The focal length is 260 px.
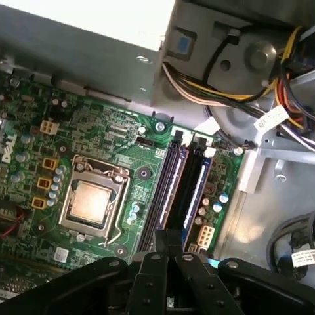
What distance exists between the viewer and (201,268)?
10.9 cm

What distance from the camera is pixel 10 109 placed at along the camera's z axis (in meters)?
0.221

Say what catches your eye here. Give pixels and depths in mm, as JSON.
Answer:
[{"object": "processor", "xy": [90, 200], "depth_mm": 225}]

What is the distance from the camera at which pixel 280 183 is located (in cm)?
25.5

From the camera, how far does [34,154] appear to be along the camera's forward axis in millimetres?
225

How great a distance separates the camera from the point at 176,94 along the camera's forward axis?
9.32 inches

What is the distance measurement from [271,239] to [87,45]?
23.8cm

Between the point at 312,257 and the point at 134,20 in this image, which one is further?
the point at 312,257

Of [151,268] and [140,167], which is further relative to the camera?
[140,167]

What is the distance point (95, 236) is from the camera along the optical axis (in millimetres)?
230

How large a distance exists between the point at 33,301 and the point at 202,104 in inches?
7.60

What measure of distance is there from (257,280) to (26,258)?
0.695 ft

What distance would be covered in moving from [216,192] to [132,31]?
0.177 meters

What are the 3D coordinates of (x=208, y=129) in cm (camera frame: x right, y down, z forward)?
(4.5, -2.5, 23.3)

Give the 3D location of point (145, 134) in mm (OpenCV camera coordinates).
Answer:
(-11, -20, 228)

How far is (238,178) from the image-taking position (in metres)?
0.244

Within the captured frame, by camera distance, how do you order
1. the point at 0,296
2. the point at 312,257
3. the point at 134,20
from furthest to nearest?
the point at 312,257 > the point at 0,296 > the point at 134,20

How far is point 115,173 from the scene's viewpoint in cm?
22.5
